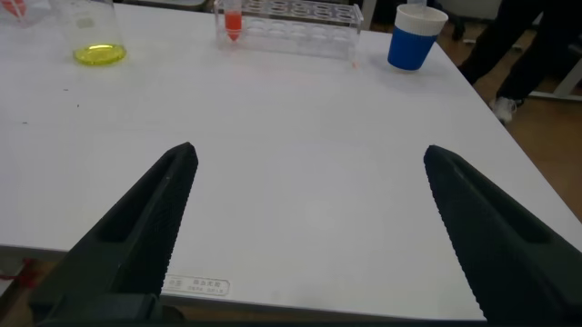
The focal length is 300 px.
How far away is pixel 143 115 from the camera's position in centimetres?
35.9

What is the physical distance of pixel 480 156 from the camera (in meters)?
0.362

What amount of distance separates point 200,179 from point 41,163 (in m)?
0.158

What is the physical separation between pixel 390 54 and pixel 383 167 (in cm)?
27.3

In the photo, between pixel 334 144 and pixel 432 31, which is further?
pixel 432 31

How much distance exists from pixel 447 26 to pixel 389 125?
3.307 metres

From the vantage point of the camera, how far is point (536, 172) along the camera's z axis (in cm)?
35.0

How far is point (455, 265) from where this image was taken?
25.2 cm

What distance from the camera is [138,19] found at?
22.54 inches

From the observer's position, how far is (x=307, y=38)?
1.658ft

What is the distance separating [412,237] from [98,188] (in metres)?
0.294

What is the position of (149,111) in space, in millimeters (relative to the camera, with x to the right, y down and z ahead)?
(-173, -69, 366)

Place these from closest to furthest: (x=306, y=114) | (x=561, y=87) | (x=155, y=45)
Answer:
1. (x=306, y=114)
2. (x=155, y=45)
3. (x=561, y=87)

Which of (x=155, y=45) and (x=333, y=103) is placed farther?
(x=155, y=45)

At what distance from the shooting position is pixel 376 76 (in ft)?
1.604

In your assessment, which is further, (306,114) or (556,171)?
(556,171)

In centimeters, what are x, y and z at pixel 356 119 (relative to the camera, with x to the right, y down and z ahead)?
(9.0, -6.3, 39.4)

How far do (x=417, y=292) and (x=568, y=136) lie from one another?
7.161 ft

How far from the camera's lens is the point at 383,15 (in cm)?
288.3

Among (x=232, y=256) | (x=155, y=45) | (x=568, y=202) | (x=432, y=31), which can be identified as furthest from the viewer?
(x=568, y=202)

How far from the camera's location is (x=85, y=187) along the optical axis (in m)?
0.273

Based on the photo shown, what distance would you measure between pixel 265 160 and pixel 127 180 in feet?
0.449

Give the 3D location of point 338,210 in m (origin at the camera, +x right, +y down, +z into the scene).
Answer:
(0.048, 0.042, 0.283)
